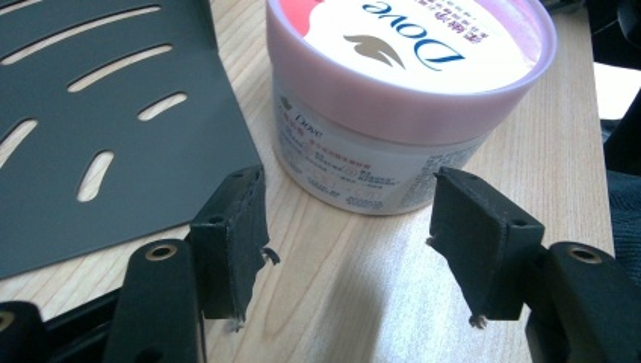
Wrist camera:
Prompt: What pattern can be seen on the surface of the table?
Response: It has a light wood grain pattern.

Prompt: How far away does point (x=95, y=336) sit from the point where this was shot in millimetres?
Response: 62

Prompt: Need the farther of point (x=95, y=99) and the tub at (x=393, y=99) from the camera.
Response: point (x=95, y=99)

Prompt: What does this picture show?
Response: A robot gripper's two black fingers are open in front of a pink-lidded Dove tub on a light wooden surface, next to a dark slotted panel.

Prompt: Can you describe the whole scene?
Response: A round tub with a pink lid and Dove branding stands on a pale wooden tabletop. To its left is a dark grey panel with several elongated slots cut through it. Two worn black gripper fingers reach in from the bottom of the view, and some dark blue fabric is visible at the right edge.

